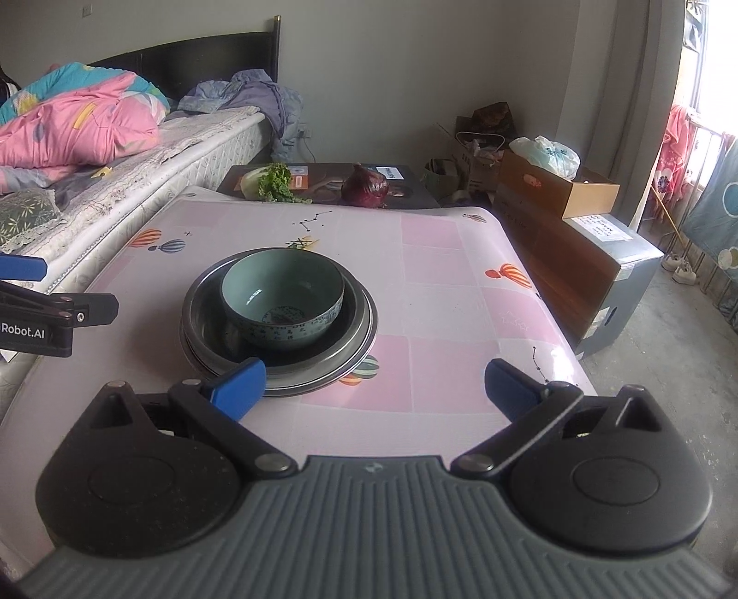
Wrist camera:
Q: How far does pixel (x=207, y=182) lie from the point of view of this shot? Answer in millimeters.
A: 1001
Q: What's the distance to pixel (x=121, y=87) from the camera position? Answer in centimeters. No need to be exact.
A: 68
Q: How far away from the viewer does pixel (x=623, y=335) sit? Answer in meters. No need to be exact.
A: 1.13
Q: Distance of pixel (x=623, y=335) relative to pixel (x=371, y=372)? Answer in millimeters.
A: 1311
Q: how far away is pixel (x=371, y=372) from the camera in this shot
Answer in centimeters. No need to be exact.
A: 33
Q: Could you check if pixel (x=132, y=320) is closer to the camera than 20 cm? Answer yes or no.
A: No.
